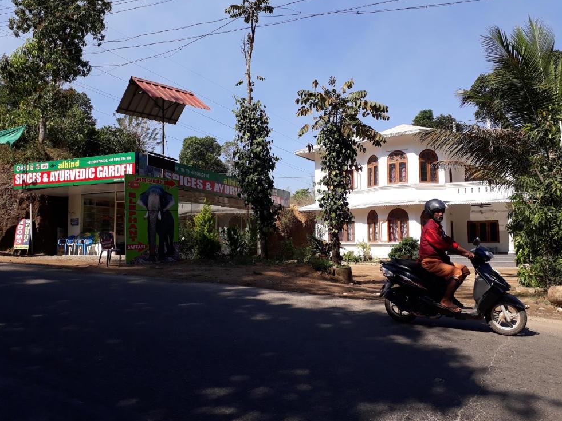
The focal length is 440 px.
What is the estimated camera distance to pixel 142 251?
48.9ft

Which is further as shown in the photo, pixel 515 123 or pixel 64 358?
pixel 515 123

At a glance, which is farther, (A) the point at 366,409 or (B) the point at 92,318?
(B) the point at 92,318

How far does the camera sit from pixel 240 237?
15.9 meters

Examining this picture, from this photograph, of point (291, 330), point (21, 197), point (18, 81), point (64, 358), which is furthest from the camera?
point (18, 81)

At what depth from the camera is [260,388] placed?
3907 millimetres

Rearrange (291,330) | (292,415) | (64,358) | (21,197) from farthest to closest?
1. (21,197)
2. (291,330)
3. (64,358)
4. (292,415)

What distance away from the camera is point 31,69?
81.1ft

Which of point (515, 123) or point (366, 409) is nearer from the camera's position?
point (366, 409)

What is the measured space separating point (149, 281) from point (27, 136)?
20412 millimetres

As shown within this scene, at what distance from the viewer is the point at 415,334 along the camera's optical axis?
5.67m

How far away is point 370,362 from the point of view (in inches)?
179

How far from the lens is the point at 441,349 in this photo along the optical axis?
506cm

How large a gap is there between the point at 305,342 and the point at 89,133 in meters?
29.7

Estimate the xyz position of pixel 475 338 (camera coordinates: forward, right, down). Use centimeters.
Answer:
(560, 246, 162)

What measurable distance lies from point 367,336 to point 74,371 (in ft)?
10.9

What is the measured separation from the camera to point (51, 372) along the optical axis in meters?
4.33

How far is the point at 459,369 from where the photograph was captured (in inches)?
174

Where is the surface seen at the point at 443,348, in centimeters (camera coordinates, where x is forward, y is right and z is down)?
(513, 188, 159)

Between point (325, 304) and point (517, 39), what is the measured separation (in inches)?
308

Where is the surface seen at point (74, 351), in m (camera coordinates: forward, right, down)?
(4.90, -2.27, 1.56)

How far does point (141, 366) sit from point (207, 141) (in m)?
45.6

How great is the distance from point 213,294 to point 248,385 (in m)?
4.64
